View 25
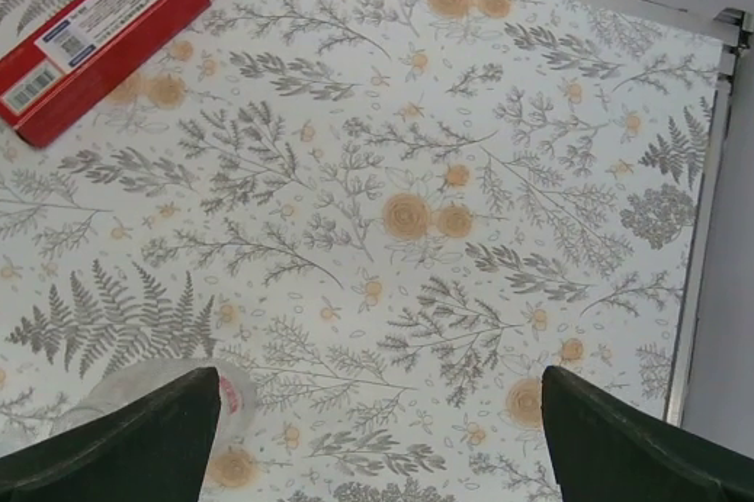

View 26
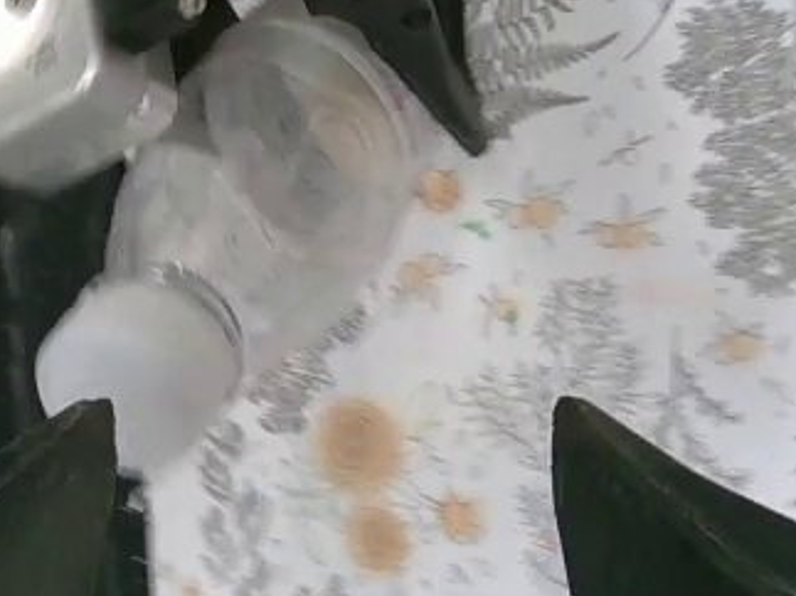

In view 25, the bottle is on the left.
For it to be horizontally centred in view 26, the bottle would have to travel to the right.
